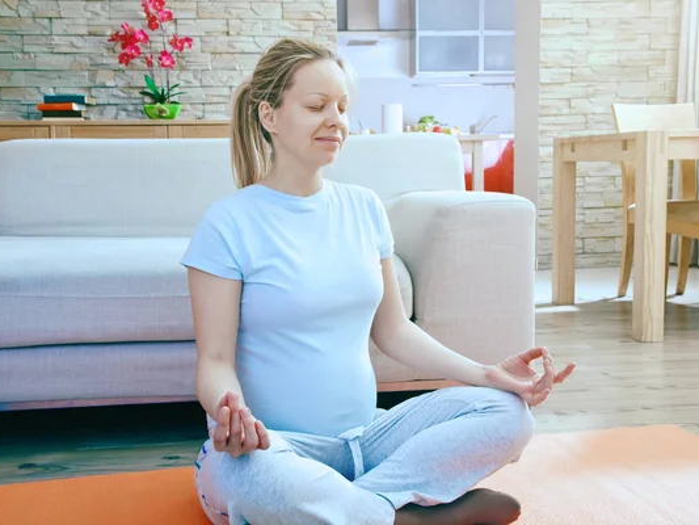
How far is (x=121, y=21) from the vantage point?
14.1 ft

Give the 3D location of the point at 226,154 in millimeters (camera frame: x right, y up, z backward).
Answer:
(-353, 310, -2331)

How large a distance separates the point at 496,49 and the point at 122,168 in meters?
5.39

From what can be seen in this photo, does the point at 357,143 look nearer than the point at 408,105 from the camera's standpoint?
Yes

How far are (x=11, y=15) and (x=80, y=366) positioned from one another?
10.6ft

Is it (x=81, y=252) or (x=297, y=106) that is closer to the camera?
(x=297, y=106)

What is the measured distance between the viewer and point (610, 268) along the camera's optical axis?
4652 mm

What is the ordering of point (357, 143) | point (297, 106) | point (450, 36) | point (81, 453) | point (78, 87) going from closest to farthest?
1. point (297, 106)
2. point (81, 453)
3. point (357, 143)
4. point (78, 87)
5. point (450, 36)

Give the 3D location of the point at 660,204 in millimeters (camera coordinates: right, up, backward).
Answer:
(1005, 189, -2663)

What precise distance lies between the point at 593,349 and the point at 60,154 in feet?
5.56

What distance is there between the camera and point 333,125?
3.51ft

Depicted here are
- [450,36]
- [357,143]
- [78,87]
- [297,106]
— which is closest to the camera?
[297,106]

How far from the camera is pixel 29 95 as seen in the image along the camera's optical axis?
14.1 feet

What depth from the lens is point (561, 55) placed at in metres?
4.60

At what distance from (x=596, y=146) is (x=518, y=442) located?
7.22ft

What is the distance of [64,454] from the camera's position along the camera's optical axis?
5.35 feet

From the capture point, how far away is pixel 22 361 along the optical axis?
1609 mm

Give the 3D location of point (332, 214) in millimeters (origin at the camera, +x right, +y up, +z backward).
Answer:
(-24, 67, -1135)

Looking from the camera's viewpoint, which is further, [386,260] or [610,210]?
[610,210]

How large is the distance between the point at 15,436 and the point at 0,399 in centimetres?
19

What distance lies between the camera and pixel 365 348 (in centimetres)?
116

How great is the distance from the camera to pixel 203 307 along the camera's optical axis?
105 cm

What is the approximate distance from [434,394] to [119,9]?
12.3ft
